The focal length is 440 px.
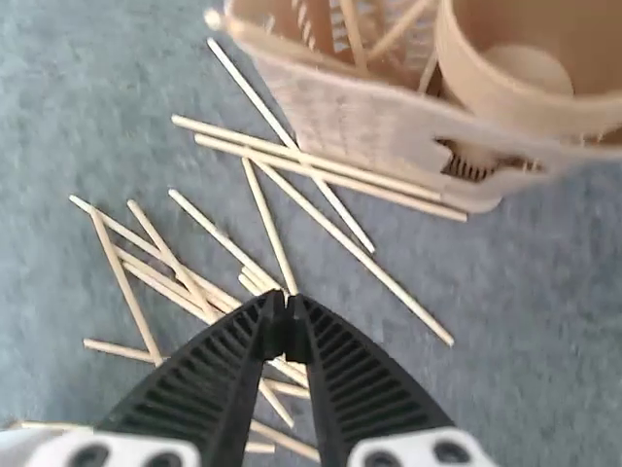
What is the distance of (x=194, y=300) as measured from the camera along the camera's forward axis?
0.30m

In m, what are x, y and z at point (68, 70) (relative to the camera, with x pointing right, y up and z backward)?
(-0.189, 0.123, -0.330)

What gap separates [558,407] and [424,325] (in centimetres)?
9.6

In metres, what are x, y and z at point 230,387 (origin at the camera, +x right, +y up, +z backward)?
(-0.019, -0.032, -0.091)

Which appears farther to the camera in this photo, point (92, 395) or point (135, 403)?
point (92, 395)

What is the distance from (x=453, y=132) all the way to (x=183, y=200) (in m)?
0.21

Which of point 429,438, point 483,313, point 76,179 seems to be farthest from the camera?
point 76,179

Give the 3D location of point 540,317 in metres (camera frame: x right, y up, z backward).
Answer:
(0.141, -0.053, -0.281)

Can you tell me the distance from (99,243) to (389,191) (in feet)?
0.69

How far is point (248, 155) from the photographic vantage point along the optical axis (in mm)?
305

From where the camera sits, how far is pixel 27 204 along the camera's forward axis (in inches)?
12.75

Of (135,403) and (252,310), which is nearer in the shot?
(135,403)

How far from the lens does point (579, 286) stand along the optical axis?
280 mm

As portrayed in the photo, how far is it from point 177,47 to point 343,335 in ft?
0.95

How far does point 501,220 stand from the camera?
0.29m

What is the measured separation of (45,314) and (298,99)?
257mm

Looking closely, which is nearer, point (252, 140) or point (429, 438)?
point (429, 438)

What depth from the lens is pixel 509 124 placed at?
152mm

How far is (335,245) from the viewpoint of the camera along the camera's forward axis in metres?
0.30

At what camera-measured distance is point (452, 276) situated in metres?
0.29

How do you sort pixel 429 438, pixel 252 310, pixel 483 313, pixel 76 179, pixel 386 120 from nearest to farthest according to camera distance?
pixel 429 438
pixel 252 310
pixel 386 120
pixel 483 313
pixel 76 179

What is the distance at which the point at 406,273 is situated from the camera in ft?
0.96
